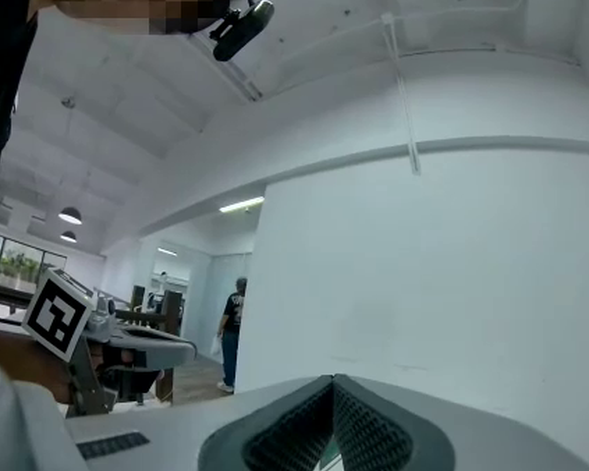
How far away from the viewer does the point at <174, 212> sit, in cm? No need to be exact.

245 cm

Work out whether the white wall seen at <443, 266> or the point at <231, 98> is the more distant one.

The point at <231, 98>

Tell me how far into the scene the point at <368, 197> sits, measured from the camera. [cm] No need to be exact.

107 cm

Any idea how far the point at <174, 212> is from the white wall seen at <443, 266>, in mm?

2698 mm

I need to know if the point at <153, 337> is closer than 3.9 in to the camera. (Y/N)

N

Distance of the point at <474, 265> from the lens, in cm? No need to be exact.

66 cm

